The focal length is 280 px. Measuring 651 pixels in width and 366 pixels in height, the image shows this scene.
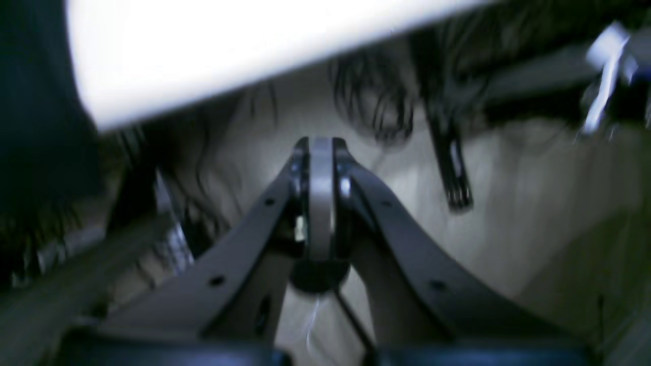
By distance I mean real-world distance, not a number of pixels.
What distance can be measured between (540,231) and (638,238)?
532 millimetres

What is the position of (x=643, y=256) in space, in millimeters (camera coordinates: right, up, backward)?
(1340, -309, -1152)

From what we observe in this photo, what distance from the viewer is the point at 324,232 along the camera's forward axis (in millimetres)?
93

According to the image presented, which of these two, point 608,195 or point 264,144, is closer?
point 264,144

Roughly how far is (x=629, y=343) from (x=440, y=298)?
1.84 m

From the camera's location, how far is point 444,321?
4.8 cm

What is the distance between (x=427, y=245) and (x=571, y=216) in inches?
51.92

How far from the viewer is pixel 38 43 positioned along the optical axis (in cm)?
10.0

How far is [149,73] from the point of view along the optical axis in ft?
0.37

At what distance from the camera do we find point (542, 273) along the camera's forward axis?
1.04m

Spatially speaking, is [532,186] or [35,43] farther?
[532,186]

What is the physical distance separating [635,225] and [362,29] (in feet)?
5.28

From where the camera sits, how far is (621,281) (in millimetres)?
1147

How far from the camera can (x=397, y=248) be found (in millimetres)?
66

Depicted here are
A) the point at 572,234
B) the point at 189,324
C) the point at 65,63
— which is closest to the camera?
the point at 189,324

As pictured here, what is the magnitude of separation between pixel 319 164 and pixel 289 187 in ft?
0.05

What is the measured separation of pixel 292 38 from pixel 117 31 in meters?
0.07

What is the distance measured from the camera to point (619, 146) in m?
1.05

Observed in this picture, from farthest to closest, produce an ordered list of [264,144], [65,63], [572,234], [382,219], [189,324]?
1. [572,234]
2. [264,144]
3. [65,63]
4. [382,219]
5. [189,324]

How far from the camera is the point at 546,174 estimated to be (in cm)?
97.8

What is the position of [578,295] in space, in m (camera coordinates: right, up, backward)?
(1.009, -0.449, -1.101)

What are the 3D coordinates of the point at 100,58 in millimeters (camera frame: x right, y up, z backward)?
(-87, 48, -107)
